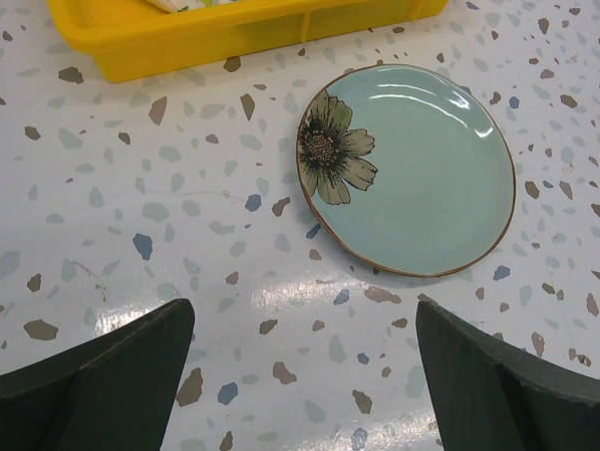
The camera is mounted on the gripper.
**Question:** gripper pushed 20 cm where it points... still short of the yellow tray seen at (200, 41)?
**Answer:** Yes

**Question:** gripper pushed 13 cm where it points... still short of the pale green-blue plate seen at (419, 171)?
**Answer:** Yes

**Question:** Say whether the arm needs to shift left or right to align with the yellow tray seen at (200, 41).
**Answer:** Left

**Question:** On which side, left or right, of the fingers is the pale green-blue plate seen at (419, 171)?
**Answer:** Right

